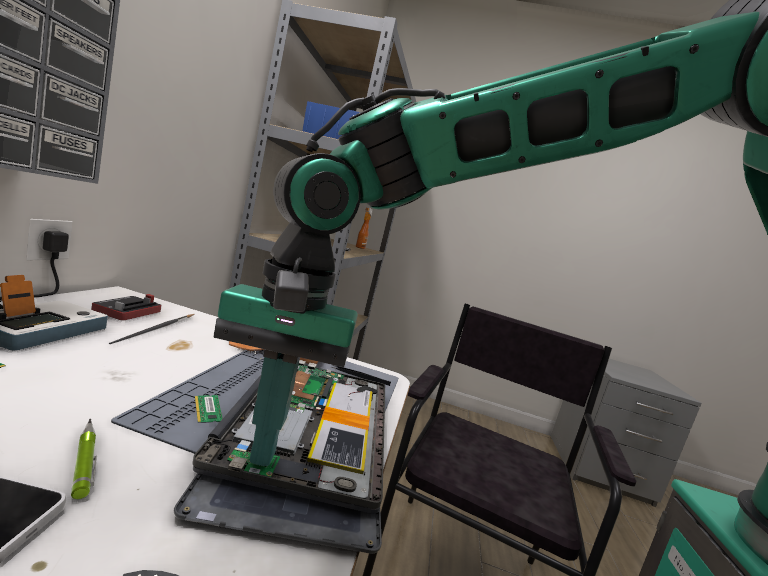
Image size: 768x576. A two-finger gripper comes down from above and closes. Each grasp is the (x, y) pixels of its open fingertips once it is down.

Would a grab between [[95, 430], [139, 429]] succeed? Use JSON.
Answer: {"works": false, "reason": "finger_hits_object"}

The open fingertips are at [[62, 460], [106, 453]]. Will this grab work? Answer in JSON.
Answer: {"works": true}

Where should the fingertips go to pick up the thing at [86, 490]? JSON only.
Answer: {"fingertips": [[62, 460], [107, 454]]}

